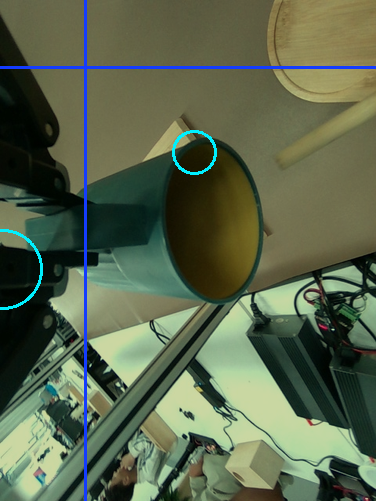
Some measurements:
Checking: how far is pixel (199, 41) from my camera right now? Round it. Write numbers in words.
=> Forty centimetres
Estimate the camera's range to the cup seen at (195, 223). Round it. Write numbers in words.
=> Nineteen centimetres
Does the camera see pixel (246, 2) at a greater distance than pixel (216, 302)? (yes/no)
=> Yes
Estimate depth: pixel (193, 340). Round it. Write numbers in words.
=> Fifty-three centimetres
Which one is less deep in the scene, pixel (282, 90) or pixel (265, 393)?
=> Pixel (282, 90)
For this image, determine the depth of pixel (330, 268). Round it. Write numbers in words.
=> Forty-eight centimetres
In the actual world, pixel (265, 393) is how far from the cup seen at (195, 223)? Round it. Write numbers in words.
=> Seventy-seven centimetres
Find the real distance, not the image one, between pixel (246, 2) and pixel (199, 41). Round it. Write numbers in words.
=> Eight centimetres
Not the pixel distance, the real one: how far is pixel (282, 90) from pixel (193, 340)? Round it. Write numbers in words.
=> Forty centimetres
